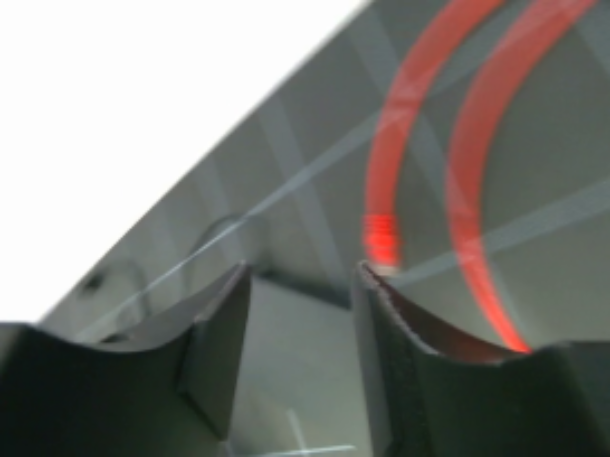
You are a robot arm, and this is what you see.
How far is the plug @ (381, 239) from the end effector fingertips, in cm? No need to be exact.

Distance is 13 cm.

